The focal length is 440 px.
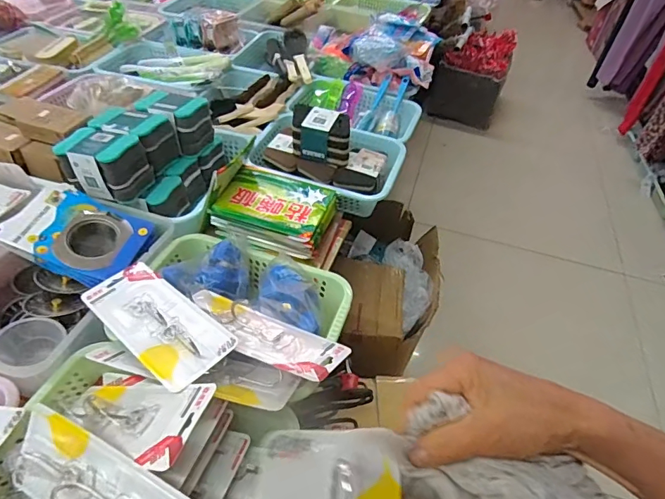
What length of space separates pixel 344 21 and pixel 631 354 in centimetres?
150.3

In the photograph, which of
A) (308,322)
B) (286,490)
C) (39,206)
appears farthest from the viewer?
(39,206)

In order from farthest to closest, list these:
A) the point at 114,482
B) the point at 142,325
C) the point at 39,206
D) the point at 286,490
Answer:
the point at 39,206, the point at 142,325, the point at 114,482, the point at 286,490

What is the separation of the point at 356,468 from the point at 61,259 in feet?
1.93

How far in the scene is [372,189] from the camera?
908 millimetres

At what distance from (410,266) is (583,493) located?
30.88 inches

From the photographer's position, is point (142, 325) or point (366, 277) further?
point (366, 277)

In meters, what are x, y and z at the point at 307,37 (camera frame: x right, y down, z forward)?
(-0.077, -0.663, 1.392)

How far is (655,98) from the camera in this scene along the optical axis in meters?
2.20

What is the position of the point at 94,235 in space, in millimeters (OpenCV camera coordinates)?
(-381, -23, 727)

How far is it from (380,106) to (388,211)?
28.0cm

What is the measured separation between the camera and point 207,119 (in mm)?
890

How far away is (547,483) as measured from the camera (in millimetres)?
259

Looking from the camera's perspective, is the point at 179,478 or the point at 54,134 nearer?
the point at 179,478

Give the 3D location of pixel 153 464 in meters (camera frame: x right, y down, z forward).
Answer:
(-0.161, 0.194, 0.406)

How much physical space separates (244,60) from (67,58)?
47.0cm

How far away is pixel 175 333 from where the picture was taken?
1.758 feet

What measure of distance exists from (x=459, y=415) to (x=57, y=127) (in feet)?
2.91

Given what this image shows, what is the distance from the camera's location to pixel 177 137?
2.790ft

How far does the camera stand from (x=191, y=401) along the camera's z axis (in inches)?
17.83

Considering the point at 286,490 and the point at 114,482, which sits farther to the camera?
the point at 114,482

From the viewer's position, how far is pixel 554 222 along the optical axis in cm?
188.1

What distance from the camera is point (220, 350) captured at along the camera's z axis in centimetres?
51.1
